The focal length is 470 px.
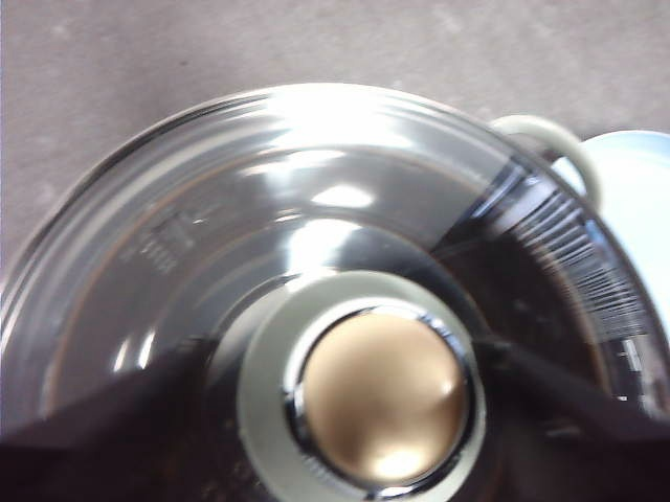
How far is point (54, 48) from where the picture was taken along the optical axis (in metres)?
0.34

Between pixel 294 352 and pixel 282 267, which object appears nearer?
pixel 294 352

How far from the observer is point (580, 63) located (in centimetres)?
38.5

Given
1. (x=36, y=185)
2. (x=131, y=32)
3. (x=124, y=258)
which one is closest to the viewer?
(x=124, y=258)

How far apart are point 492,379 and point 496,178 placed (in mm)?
86

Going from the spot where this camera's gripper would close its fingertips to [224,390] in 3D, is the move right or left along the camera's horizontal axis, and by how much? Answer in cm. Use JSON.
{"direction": "left", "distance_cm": 2.9}

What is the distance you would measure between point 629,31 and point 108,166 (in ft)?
1.41

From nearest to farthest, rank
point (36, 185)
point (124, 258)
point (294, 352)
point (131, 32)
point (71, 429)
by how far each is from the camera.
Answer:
point (71, 429), point (294, 352), point (124, 258), point (36, 185), point (131, 32)

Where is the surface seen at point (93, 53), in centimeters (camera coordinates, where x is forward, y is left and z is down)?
(33.8, 17.6, -14.0)

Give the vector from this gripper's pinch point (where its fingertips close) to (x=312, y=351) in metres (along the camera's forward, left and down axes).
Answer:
(-0.031, 0.006, -0.005)

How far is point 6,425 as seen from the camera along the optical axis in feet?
0.49

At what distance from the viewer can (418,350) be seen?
0.11 meters

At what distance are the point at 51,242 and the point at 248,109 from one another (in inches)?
3.12

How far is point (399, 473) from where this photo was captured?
0.10m

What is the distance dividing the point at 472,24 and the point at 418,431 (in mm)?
366

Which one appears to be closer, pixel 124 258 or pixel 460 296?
pixel 124 258

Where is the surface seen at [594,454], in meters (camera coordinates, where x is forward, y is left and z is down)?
(0.083, -0.043, 0.035)

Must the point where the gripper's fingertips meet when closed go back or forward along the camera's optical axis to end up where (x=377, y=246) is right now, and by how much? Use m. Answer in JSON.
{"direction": "forward", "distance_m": 0.053}

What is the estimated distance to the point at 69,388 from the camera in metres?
0.16

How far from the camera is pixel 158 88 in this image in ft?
1.10

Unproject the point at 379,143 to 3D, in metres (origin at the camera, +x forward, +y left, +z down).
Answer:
(0.177, -0.014, -0.040)

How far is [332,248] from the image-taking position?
0.18 m

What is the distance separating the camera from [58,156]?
317mm

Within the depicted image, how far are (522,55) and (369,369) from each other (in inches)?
14.09

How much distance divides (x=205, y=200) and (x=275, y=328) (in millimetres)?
73

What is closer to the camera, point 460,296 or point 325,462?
point 325,462

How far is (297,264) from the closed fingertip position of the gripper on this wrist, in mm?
53
